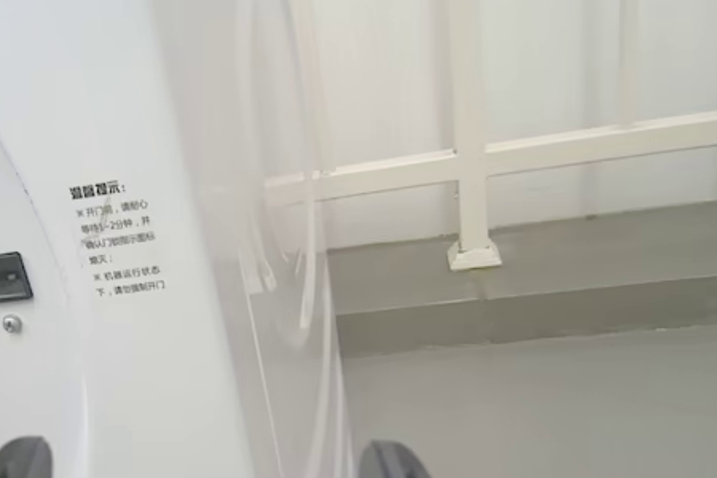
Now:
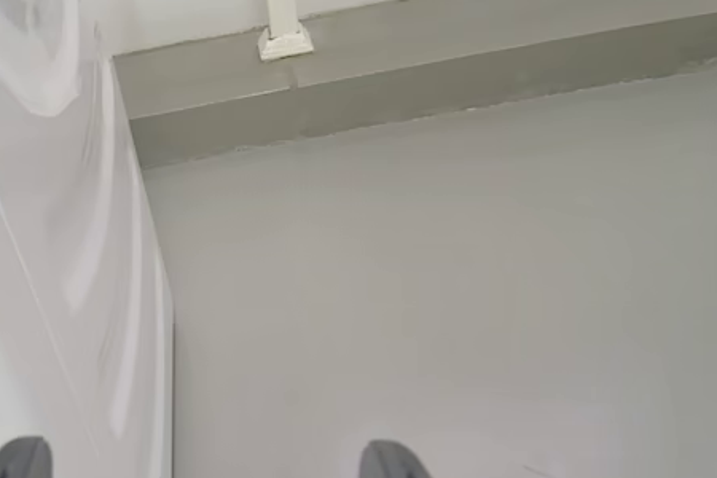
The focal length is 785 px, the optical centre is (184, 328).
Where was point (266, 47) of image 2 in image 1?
[456, 258]
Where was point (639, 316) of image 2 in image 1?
out of view
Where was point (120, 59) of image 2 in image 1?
[317, 257]
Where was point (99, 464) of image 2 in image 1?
out of view
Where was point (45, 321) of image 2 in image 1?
out of view
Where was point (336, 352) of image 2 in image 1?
out of view
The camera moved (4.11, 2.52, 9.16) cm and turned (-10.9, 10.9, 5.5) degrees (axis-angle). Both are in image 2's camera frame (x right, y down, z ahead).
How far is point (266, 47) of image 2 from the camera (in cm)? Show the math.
Same point in image 1: (456, 258)
Lens distortion: small
Corrected for the turn = (456, 258) rotated by (10.9, -10.9, -5.5) degrees = (289, 91)
Disparity in y = 91 − 47 = 44 px
Pixels from centre = 91 − 328 = -237 px
Depth = (focal length × move down − pixels from centre × move ahead) ÷ disparity = (785 × 2.52 − (-237) × 9.16) ÷ 44 = (1978.2 − (-2170.92)) ÷ 44 = 4149.12 ÷ 44 = 94.3 cm
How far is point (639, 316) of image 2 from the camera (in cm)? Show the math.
Same point in image 1: out of view, so can't triangulate
Estimated depth ≈ 62.8 cm
